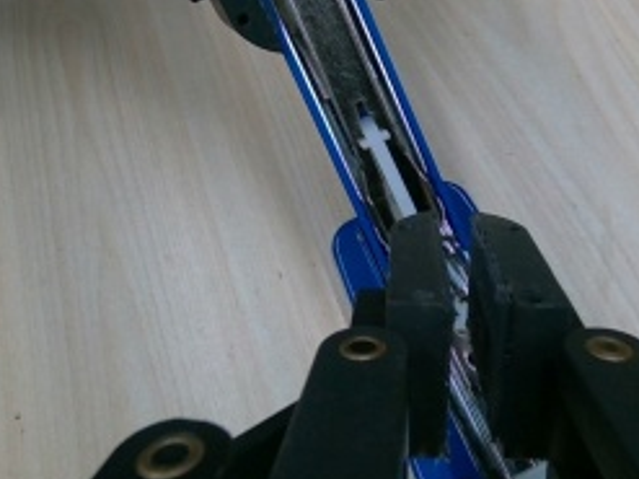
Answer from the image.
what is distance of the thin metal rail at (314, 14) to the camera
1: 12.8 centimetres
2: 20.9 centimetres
1

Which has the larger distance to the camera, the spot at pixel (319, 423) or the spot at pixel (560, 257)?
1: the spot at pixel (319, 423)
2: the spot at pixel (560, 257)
2

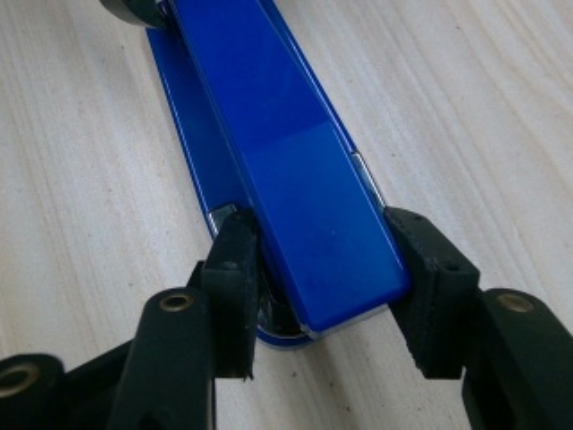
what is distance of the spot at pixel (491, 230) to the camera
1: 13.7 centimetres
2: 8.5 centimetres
1

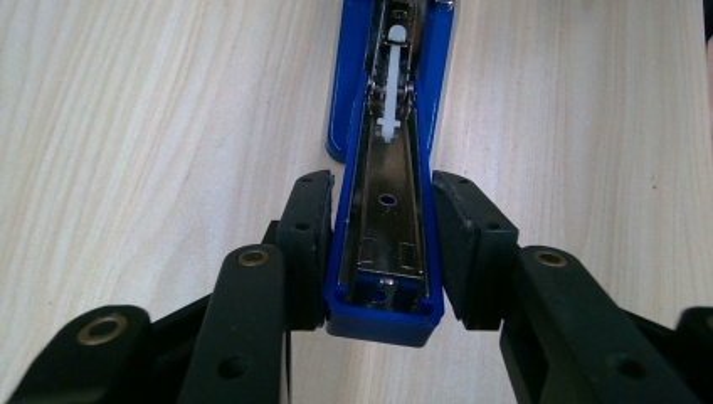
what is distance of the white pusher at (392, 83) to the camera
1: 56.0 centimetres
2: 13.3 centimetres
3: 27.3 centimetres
2

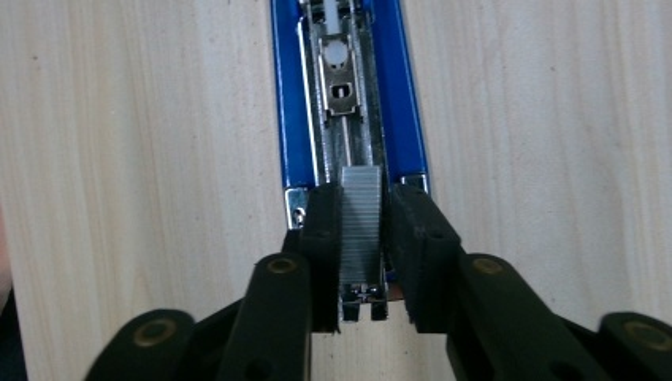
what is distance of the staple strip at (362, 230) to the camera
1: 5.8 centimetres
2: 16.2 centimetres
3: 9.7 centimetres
3

